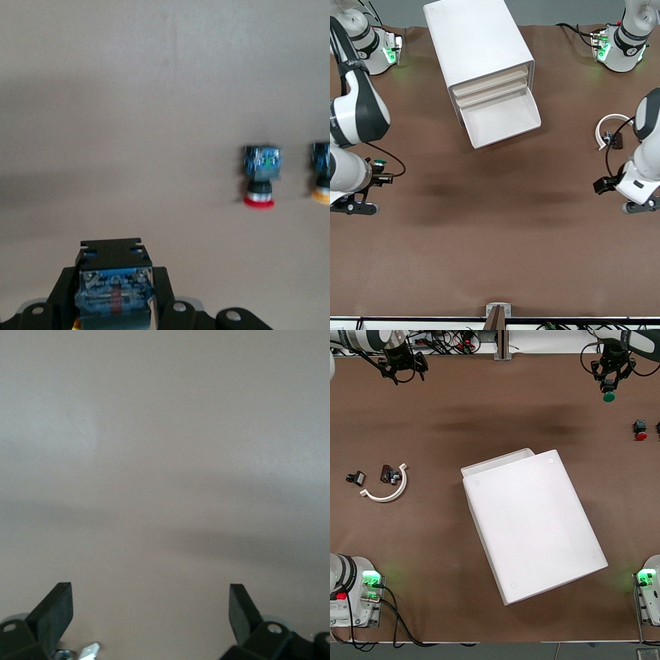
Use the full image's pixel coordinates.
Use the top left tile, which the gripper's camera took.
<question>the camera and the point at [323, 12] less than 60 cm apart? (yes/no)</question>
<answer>Yes</answer>
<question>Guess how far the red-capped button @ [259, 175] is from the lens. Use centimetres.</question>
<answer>37.2 cm</answer>
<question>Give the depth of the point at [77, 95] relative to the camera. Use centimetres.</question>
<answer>32.2 cm</answer>
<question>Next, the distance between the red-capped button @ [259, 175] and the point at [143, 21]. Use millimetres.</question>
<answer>219 mm</answer>
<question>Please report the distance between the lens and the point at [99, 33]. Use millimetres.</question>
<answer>309 mm</answer>
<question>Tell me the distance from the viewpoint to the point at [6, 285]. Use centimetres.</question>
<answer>37.3 cm</answer>
